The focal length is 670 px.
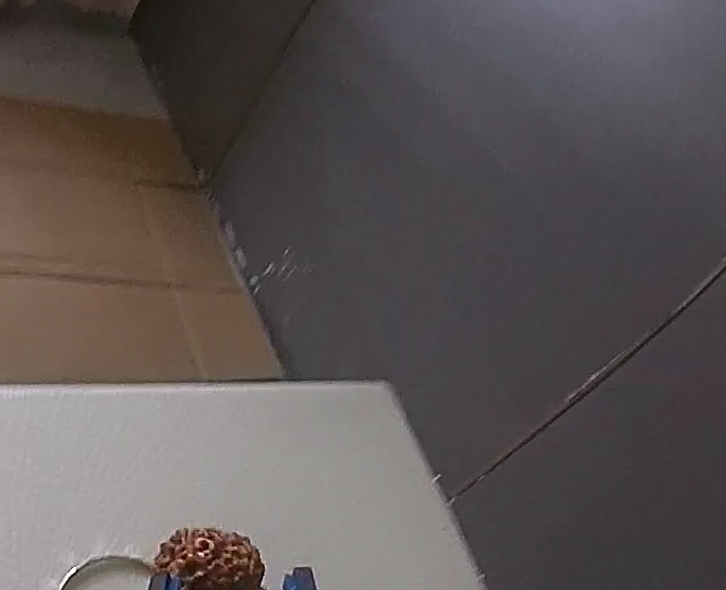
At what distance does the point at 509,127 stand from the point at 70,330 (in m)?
0.61

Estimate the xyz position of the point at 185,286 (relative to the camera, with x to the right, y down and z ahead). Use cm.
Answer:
(-27.5, -1.7, 102.6)

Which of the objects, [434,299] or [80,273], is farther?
[80,273]

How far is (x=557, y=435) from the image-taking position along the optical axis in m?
0.67

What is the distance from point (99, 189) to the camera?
107.6 cm

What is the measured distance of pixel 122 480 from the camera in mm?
235

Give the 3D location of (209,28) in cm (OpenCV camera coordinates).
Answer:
(-28.5, -55.1, 127.0)

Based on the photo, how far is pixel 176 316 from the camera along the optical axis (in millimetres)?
965

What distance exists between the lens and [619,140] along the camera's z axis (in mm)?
642

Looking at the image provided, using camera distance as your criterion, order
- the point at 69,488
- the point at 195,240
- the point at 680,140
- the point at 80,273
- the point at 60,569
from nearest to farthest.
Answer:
the point at 60,569 < the point at 69,488 < the point at 680,140 < the point at 80,273 < the point at 195,240

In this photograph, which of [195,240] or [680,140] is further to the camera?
[195,240]

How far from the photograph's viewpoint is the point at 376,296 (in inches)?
34.77

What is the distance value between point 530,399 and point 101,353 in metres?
0.54

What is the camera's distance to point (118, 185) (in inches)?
43.69

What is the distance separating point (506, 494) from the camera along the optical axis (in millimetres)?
704

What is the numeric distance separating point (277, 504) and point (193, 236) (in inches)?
35.88

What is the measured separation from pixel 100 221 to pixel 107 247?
5.8cm

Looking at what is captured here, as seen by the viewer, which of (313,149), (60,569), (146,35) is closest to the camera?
(60,569)

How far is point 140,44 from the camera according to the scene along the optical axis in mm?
1527

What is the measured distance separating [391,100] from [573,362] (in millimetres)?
431

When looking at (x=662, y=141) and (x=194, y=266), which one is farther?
(x=194, y=266)

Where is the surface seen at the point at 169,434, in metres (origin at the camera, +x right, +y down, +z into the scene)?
(-0.079, 0.057, 0.262)

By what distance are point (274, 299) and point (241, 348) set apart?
0.10 metres
